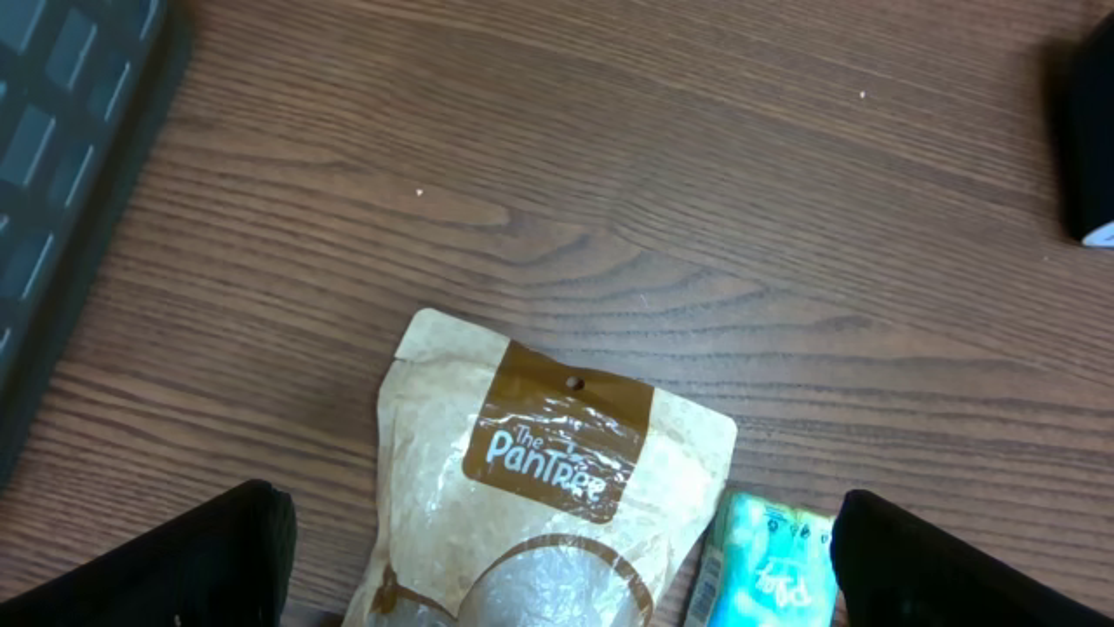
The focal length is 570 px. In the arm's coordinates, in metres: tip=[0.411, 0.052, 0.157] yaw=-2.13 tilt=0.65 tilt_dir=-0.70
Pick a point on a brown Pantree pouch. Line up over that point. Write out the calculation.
Brown Pantree pouch: at (554, 464)
Where the gripper would land: (521, 459)
Gap right in the picture ≈ 0.014 m
Gap up in the picture ≈ -0.002 m
Picture right, in the arm's axes = (cos(yaw), sin(yaw)) = (cos(-2.13), sin(-2.13)) = (-0.531, -0.848)
Picture up, in the arm's axes = (-sin(yaw), cos(yaw)) = (0.848, -0.531)
Move = gap right · picture right + gap up · picture up = 0.014 · (-0.531, -0.848) + (-0.002) · (0.848, -0.531) = (-0.009, -0.011) m
Goal = tip + move = (0.411, 0.052) + (-0.009, -0.011) = (0.402, 0.041) m
Length of the move = √((-0.009)² + (-0.011)²) = 0.014 m
Lined up before the move (within 0.02 m)? 0.014 < 0.02, so yes
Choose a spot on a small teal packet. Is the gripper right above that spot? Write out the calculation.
Small teal packet: at (768, 586)
Where the gripper would land: (521, 459)
Gap right in the picture ≈ 0.102 m
Gap up in the picture ≈ -0.050 m
Picture right, in the arm's axes = (cos(yaw), sin(yaw)) = (cos(-2.13), sin(-2.13)) = (-0.531, -0.848)
Picture up, in the arm's axes = (-sin(yaw), cos(yaw)) = (0.848, -0.531)
Move = gap right · picture right + gap up · picture up = 0.102 · (-0.531, -0.848) + (-0.050) · (0.848, -0.531) = (-0.097, -0.060) m
Goal = tip + move = (0.411, 0.052) + (-0.097, -0.060) = (0.314, -0.008) m
Length of the move = √((-0.097)² + (-0.060)²) = 0.114 m
Lined up (within 0.02 m)? 0.114 ≥ 0.02, so no
